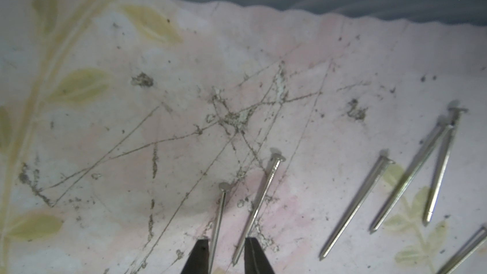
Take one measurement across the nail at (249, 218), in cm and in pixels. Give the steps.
Actual span ≈ 6.9 cm
Edges: (233, 255), (280, 154)
Span in the image = √((280 - 233)² + (255 - 154)²) = 111 px
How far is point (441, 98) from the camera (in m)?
0.11
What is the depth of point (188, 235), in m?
0.12
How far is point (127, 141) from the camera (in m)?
0.10
